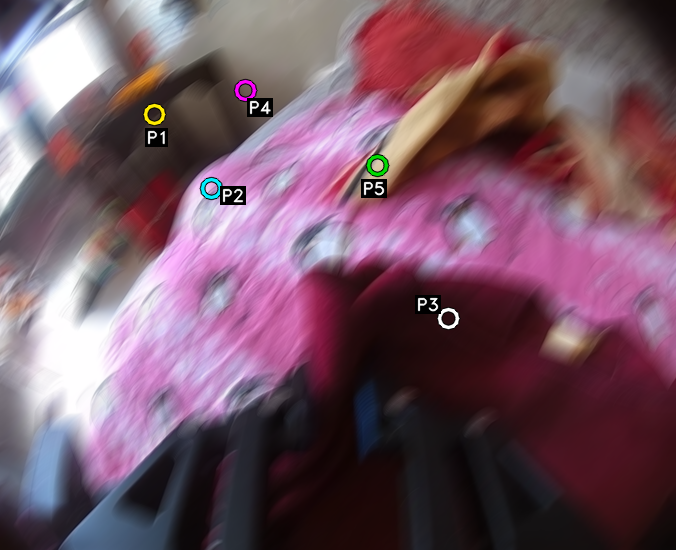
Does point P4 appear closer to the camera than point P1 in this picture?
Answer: Yes
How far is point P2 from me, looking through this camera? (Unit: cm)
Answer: 28.8
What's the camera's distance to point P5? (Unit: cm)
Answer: 19.0
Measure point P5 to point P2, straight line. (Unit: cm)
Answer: 21.9
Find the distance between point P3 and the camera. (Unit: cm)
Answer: 11.9
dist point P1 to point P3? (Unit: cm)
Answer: 238.9
